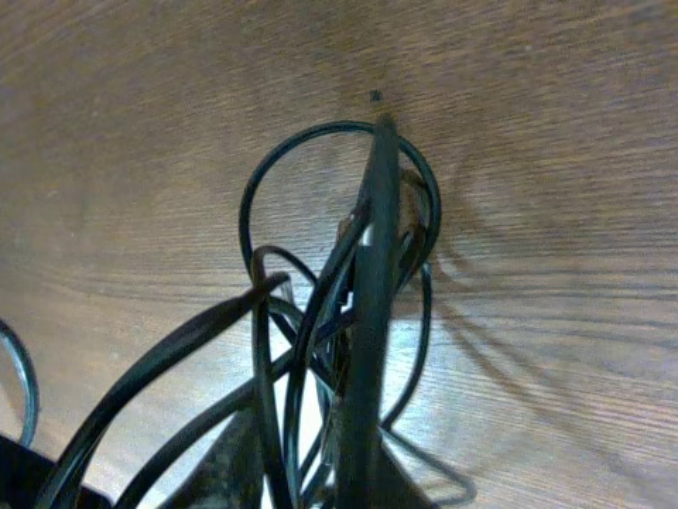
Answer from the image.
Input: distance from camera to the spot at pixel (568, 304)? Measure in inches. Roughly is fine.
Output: 6
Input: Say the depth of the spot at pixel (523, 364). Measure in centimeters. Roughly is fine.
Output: 17
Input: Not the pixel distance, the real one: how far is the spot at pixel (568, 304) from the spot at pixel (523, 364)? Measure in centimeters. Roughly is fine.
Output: 3
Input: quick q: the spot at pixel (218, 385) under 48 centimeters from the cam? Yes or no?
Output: yes
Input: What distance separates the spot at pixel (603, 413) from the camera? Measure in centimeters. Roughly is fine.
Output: 17
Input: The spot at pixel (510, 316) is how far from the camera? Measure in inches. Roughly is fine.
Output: 7
